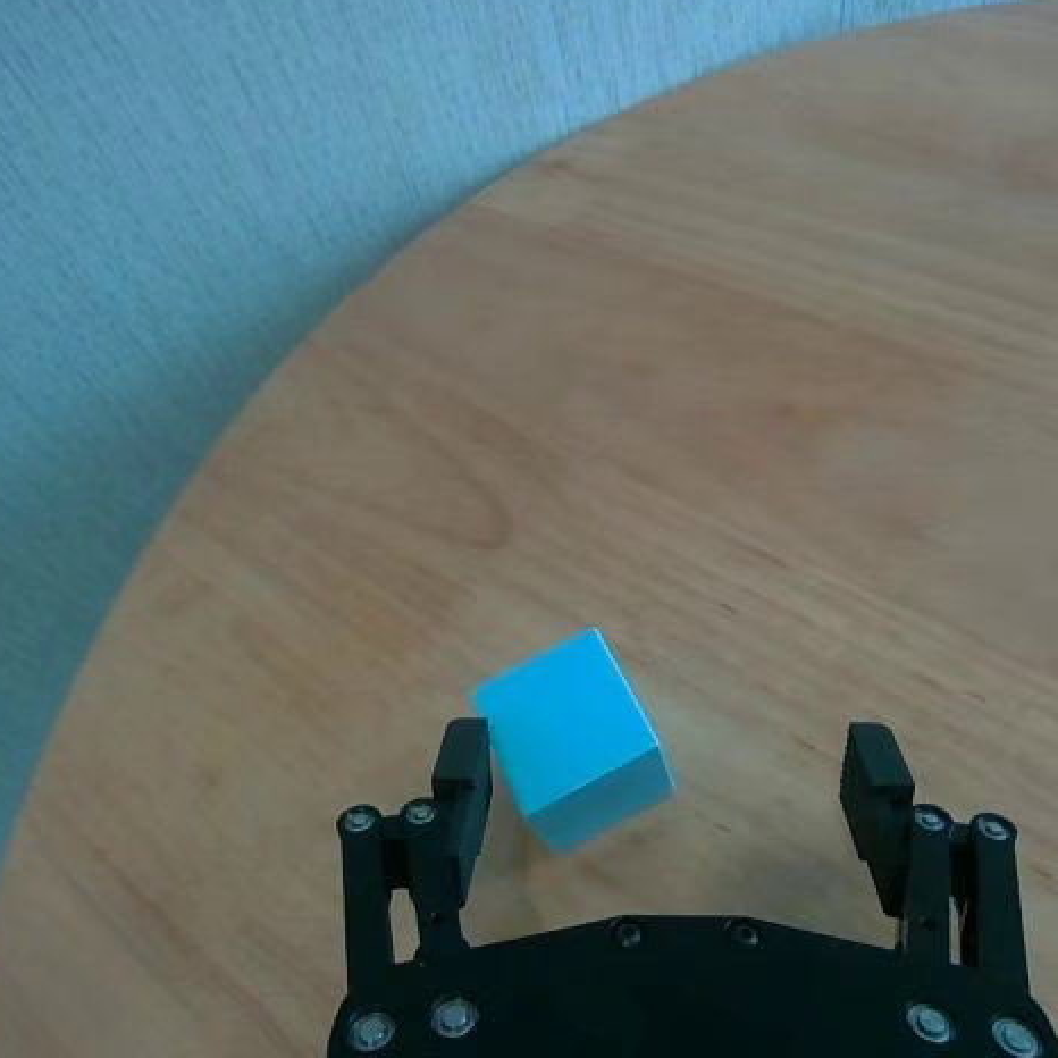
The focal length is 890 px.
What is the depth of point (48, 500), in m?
0.348
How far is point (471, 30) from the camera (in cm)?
29.6
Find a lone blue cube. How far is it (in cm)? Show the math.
Location: (571, 736)
Endpoints: (531, 659), (614, 825)
Size in pixels = √((614 - 531)² + (825 - 659)²) = 186 px
True size ≈ 4.0 cm
Depth = focal length · true size / size in pixels = 890 · 4.0 / 186 = 19.1 cm
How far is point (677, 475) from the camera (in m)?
0.244
